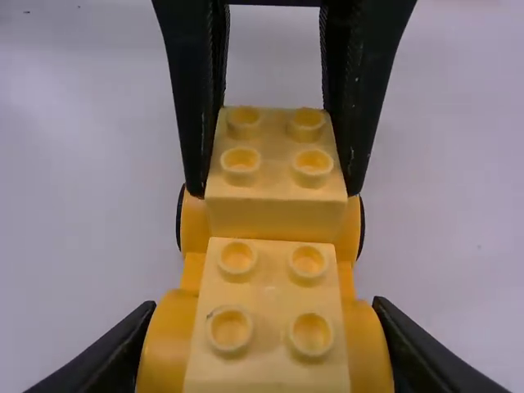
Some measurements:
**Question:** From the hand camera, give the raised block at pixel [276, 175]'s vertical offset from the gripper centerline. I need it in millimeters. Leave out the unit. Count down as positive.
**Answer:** -44

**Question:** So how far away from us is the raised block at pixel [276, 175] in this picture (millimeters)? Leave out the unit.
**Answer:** 78

